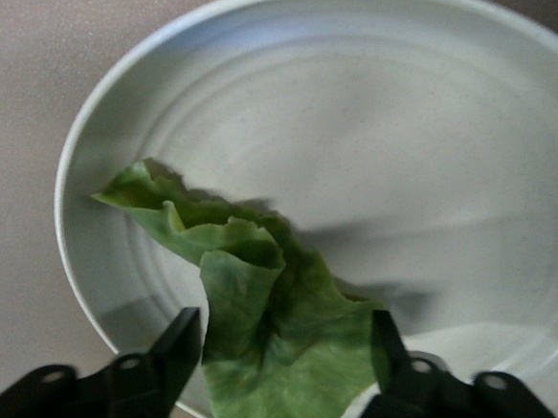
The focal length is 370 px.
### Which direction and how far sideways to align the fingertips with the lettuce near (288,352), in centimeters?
Something like 0.2 cm right.

